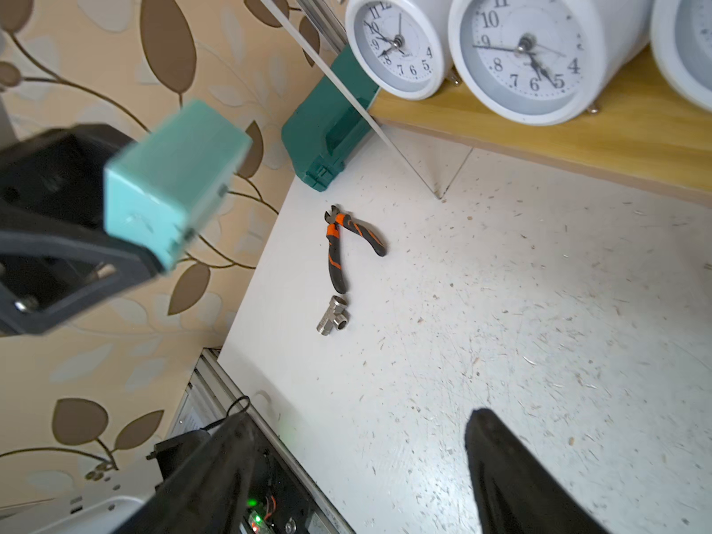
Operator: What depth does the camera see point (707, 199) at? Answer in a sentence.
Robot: The distance between the camera and point (707, 199) comes out to 12.8 cm.
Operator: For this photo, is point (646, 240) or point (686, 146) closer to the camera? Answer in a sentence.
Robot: Point (646, 240) and point (686, 146) differ in depth, and the closer of them is point (686, 146).
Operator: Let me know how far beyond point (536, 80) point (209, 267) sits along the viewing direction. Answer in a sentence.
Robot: In this image, point (209, 267) is behind point (536, 80) by roughly 47.5 cm.
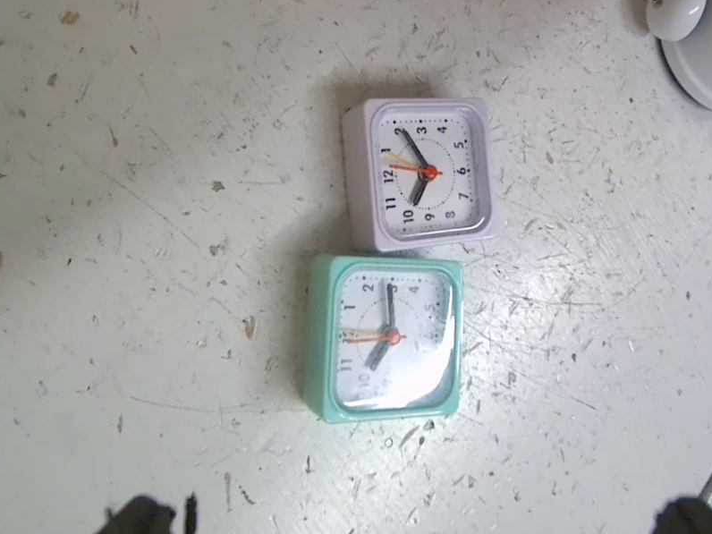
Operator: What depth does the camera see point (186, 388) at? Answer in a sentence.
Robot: The distance between the camera and point (186, 388) comes out to 24.4 cm.
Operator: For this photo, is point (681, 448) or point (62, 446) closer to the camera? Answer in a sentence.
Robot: Point (681, 448) and point (62, 446) differ in depth, and the closer of them is point (62, 446).
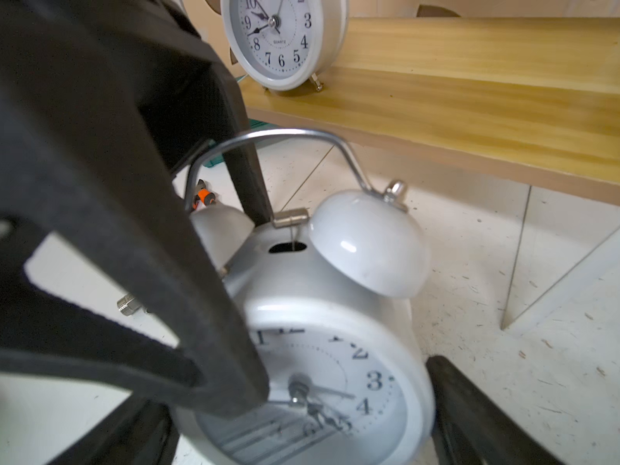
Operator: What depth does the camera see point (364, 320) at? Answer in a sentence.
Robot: The distance between the camera and point (364, 320) comes out to 6.5 cm.
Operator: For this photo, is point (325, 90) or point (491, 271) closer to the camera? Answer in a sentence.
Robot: Point (325, 90) and point (491, 271) differ in depth, and the closer of them is point (325, 90).
